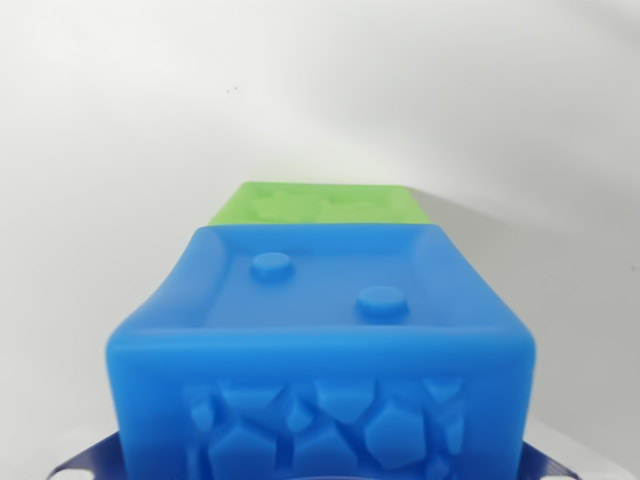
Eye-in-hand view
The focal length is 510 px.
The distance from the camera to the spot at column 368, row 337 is 2.6 inches.
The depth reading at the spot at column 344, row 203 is 5.6 inches.
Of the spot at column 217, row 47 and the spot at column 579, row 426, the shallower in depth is the spot at column 217, row 47.
